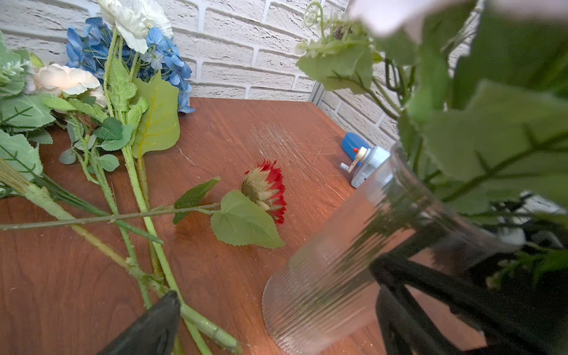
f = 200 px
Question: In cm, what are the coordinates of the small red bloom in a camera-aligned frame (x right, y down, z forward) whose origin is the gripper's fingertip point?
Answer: (-2.1, -4.5, 16.0)

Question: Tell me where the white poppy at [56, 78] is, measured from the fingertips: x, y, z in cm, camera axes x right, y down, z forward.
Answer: (-28.1, -17.5, 15.6)

